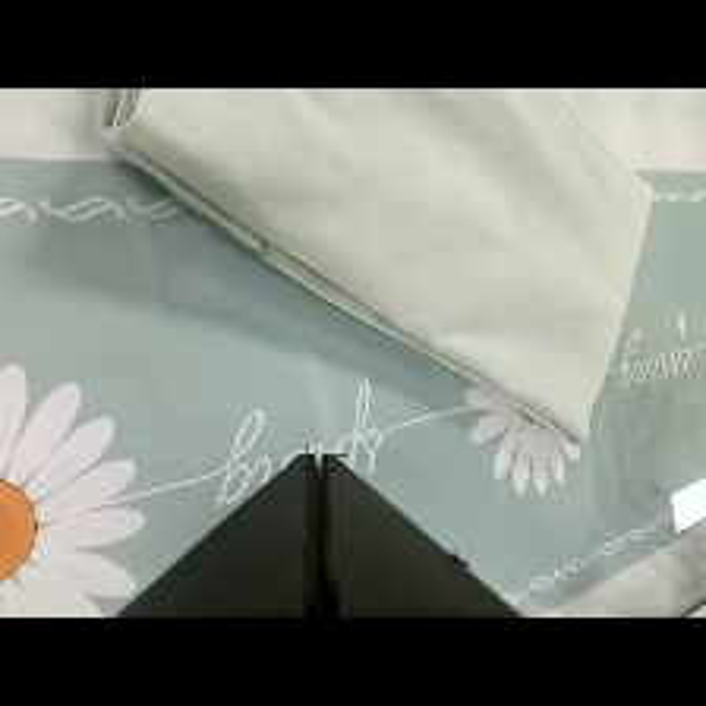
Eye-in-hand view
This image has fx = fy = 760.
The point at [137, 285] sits 0.306 meters from the camera.
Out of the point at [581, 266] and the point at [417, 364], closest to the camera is the point at [417, 364].
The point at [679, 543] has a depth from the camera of 0.540 meters.
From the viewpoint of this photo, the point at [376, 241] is 0.386 meters away.
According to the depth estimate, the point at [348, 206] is 0.376 meters from the camera.
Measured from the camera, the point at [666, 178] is 0.559 meters away.
